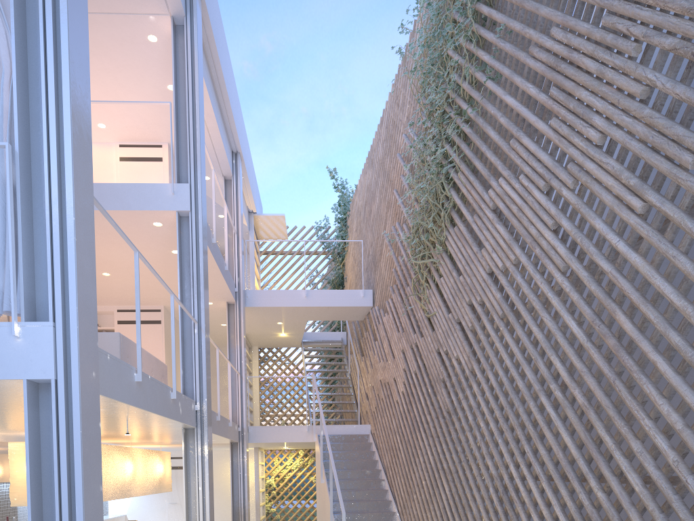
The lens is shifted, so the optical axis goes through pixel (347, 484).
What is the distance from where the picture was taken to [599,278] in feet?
6.38

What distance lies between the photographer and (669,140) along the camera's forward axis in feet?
5.02

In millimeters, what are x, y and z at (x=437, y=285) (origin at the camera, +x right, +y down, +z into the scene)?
(590, -1300, 3634)

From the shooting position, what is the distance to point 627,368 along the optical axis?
1706mm

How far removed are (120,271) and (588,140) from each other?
12.1 feet

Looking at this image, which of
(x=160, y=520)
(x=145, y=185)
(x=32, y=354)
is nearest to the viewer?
(x=32, y=354)

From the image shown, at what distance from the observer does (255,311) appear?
5.60 m

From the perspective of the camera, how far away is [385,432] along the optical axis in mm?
5005

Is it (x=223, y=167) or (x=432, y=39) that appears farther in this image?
(x=223, y=167)

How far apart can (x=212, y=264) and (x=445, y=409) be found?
2.27 m

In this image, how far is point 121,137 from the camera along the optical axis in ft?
15.2

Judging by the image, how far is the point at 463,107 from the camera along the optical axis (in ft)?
9.69

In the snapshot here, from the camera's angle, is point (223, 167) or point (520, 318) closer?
point (520, 318)

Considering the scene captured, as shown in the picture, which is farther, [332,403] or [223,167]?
[332,403]

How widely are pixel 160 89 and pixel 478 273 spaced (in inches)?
117

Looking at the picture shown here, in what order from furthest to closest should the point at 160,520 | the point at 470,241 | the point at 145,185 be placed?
1. the point at 160,520
2. the point at 145,185
3. the point at 470,241

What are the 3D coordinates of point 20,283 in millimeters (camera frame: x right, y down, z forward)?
(-938, -579, 1603)

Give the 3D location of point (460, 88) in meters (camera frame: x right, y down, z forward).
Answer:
(0.61, -2.13, 3.00)

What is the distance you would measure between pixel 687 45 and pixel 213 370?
20.7ft

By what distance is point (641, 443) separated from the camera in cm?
168

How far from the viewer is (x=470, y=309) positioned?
2967mm

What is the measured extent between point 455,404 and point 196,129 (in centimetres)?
232

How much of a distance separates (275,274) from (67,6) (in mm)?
5921
